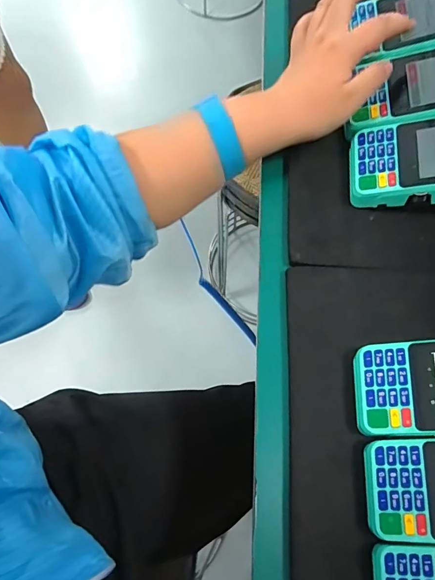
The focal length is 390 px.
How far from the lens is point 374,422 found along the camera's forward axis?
0.27 m

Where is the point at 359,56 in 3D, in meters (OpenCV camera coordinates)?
(0.125, -0.193, 0.373)

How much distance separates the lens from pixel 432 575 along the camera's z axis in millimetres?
219

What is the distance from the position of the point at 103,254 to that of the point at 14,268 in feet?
0.22

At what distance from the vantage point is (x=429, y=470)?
0.813ft

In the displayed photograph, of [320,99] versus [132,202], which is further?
[320,99]

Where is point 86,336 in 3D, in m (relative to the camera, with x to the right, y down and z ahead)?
(-0.416, 0.170, 1.306)

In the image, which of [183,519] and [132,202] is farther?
[183,519]

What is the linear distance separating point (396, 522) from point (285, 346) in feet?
0.54

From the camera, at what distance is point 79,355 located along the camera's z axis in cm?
128.8

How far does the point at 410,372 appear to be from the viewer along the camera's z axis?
0.28m

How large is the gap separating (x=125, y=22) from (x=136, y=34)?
5.5 cm

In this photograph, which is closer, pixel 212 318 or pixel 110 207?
pixel 110 207

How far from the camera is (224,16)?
171.3 cm

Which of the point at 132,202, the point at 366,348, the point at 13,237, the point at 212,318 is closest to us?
the point at 13,237

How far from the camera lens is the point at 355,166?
38.2 centimetres

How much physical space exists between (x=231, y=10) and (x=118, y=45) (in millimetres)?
444

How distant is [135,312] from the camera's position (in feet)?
4.31

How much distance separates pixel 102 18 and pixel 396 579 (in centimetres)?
189.9

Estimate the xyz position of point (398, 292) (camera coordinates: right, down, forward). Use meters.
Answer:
(0.164, 0.006, 0.343)

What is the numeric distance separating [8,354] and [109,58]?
1203mm

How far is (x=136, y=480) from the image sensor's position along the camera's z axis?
1.501 feet

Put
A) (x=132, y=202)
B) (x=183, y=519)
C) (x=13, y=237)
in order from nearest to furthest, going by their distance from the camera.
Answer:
1. (x=13, y=237)
2. (x=132, y=202)
3. (x=183, y=519)
